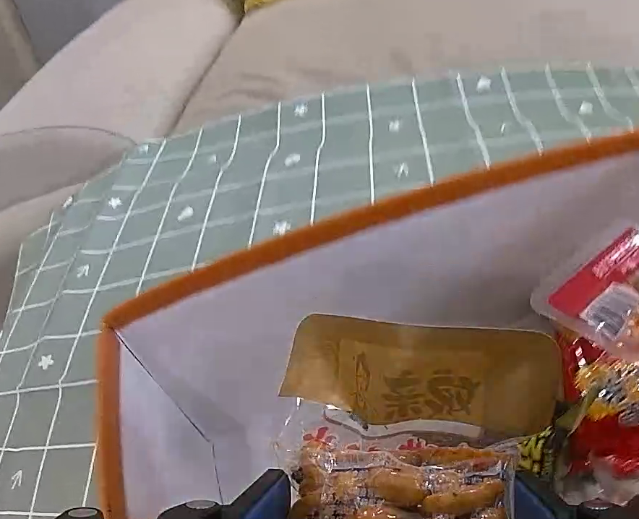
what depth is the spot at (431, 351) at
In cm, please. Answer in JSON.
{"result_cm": 13.5}
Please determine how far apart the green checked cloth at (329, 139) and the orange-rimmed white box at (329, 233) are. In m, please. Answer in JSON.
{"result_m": 0.293}
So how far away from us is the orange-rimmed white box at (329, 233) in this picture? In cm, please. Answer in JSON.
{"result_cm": 22.4}
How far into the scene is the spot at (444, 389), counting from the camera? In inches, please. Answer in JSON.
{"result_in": 5.2}
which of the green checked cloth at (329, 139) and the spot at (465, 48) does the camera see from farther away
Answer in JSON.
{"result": "spot at (465, 48)"}
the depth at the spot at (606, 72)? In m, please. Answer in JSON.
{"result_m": 0.498}
